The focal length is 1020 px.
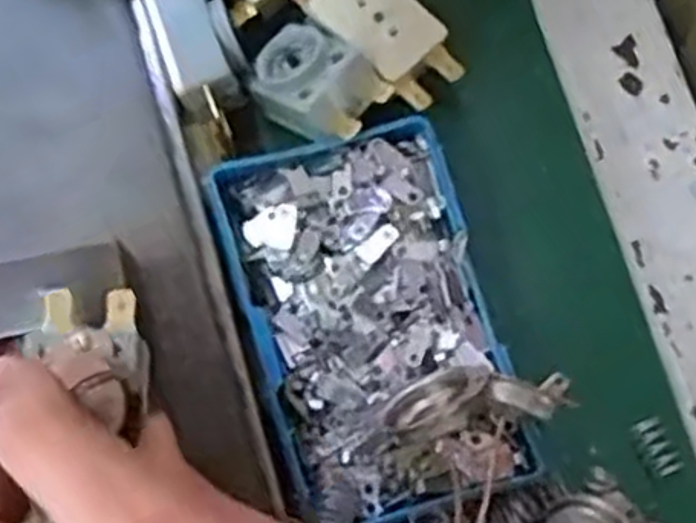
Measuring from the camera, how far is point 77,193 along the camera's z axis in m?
0.298

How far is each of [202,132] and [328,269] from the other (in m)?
0.068

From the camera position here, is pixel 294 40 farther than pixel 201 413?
Yes

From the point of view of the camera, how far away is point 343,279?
0.304 m

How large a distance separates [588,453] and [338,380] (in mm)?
82

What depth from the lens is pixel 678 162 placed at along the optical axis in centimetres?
33.2

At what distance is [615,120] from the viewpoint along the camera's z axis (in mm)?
337

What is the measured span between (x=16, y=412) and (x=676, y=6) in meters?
0.264

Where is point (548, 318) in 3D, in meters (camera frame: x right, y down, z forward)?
(0.064, 0.018, 0.323)

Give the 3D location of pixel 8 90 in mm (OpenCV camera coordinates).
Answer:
(-101, -50, 305)

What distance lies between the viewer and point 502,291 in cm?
32.2

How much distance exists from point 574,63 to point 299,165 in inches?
4.03

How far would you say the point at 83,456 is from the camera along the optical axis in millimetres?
190

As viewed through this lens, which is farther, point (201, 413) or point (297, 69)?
point (297, 69)

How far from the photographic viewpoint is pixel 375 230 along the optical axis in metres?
0.306

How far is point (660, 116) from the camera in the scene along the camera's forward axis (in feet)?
1.104

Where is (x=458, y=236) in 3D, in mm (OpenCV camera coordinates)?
(33, -7, 304)

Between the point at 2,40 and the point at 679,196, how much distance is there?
216 millimetres

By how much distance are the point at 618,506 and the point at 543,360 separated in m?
0.056

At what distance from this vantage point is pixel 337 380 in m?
0.297
